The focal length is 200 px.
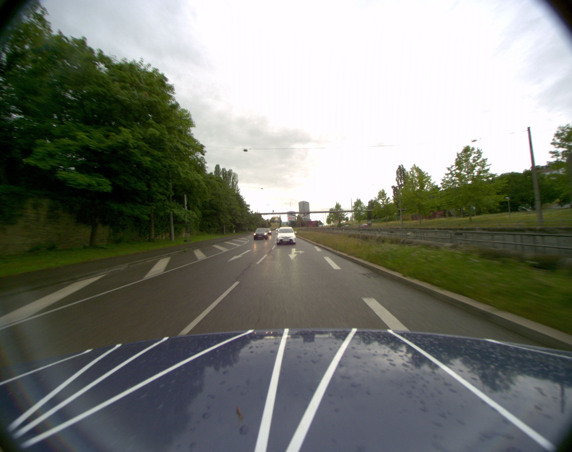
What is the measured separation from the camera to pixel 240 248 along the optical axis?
1684 centimetres

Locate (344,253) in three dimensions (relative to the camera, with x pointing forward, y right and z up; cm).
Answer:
(1048, 299, -133)

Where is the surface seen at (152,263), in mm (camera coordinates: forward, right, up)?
(10463, -7028, -1857)

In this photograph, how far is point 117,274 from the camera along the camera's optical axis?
322 inches

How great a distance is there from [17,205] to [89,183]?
4.96 m

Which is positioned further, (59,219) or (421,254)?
(59,219)

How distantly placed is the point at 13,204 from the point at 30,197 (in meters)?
0.70

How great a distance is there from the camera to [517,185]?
55.9 m

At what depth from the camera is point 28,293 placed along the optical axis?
541cm

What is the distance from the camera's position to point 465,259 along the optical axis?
5.64 metres

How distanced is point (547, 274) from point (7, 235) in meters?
20.7

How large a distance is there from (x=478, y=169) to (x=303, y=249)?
37008 millimetres

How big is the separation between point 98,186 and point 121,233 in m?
9.83

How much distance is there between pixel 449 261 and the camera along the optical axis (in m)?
5.76

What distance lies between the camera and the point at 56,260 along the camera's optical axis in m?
10.2

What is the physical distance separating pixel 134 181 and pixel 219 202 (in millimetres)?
26987

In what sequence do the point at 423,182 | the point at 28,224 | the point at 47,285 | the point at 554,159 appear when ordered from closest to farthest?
the point at 47,285 → the point at 28,224 → the point at 554,159 → the point at 423,182

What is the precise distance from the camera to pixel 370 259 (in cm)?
794

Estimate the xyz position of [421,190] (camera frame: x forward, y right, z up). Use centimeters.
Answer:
(4339, 2905, 810)

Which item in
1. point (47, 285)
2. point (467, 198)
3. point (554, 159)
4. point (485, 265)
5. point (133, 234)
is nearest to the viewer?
point (485, 265)

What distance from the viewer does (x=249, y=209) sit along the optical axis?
204 ft

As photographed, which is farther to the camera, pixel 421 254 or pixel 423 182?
pixel 423 182
